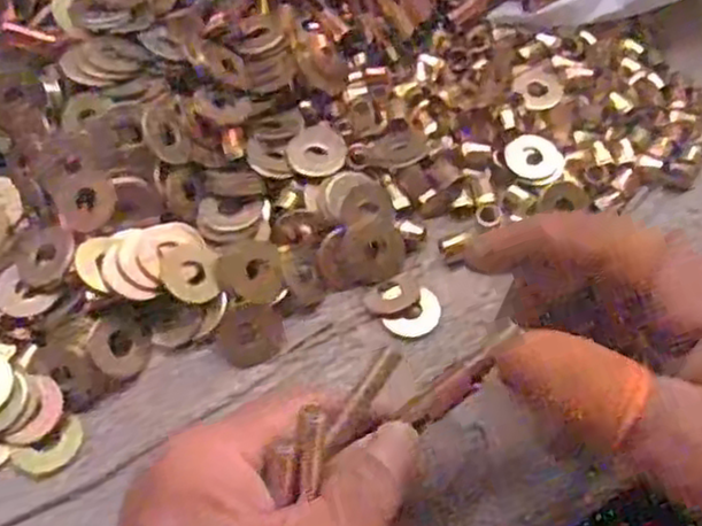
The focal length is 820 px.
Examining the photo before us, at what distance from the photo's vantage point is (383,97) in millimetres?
326

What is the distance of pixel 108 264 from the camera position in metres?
0.27

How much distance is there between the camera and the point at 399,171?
1.000 feet

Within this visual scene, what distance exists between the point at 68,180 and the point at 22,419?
0.08 meters

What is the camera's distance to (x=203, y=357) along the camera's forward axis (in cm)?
27.7

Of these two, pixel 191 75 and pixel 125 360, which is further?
pixel 191 75

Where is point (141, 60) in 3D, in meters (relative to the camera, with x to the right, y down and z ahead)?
(-0.074, -0.073, 0.300)

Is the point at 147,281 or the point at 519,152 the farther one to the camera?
the point at 519,152

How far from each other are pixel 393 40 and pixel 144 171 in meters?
0.12

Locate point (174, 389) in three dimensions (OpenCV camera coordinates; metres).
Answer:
(-0.055, 0.040, 0.272)

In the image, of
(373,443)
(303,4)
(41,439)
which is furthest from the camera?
(303,4)

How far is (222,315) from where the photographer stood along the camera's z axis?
278 millimetres

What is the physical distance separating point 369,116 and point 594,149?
3.52 inches

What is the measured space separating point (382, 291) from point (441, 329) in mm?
25

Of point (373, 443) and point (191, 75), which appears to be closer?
point (373, 443)

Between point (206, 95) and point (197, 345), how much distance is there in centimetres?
9.1

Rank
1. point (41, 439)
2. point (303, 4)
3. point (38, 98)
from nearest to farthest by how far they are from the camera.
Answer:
point (41, 439) < point (38, 98) < point (303, 4)

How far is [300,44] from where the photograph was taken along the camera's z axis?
335 millimetres

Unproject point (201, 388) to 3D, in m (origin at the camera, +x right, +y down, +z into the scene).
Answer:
(-0.047, 0.040, 0.273)

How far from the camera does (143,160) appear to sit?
28.5 centimetres

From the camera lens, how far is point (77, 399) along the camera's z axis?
27.2 centimetres

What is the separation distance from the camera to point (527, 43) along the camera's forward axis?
34.2 cm
